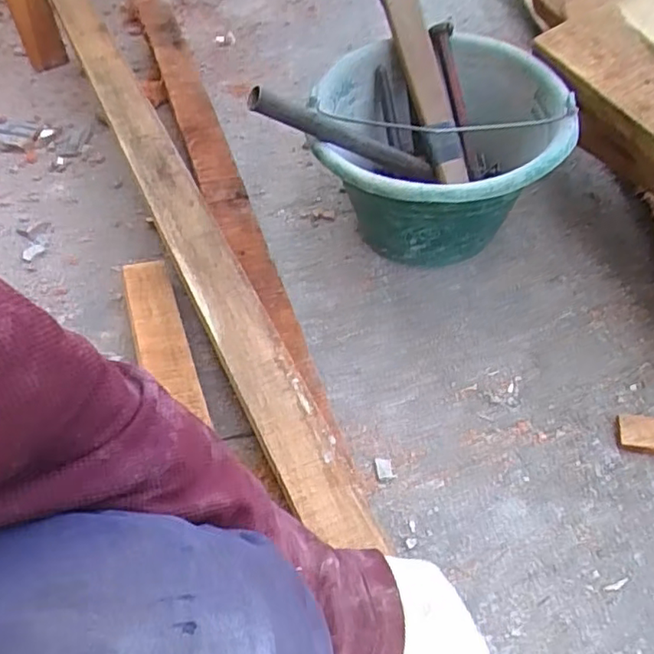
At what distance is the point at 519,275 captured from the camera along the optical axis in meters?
0.685

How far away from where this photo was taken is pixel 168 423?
0.925ft

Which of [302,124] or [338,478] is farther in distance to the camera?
[302,124]

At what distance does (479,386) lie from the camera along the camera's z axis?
610 millimetres

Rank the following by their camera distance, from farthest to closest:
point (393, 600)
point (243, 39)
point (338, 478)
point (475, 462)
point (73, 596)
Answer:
1. point (243, 39)
2. point (475, 462)
3. point (338, 478)
4. point (393, 600)
5. point (73, 596)

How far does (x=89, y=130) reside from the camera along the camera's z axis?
920mm

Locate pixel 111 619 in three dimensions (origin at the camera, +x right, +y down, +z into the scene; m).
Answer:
(-0.067, 0.091, 0.190)

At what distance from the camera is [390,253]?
688mm

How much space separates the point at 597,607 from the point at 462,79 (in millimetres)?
552

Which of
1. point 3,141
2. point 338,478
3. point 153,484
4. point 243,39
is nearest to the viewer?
point 153,484

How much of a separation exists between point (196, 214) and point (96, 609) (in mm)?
512

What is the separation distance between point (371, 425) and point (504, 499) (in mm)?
137

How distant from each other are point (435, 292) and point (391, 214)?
116 millimetres

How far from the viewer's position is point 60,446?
23.1cm

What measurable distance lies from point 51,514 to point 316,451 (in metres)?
0.275

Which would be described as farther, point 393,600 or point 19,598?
point 393,600

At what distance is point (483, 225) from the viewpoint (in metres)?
0.636

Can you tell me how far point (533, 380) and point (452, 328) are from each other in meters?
0.098

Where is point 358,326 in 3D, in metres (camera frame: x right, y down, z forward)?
(0.034, 0.000, 0.662)

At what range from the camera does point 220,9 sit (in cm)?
111.4

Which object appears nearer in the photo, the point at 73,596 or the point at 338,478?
the point at 73,596

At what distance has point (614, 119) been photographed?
0.595 metres

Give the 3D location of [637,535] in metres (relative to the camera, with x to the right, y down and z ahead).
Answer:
(0.261, 0.175, 0.514)
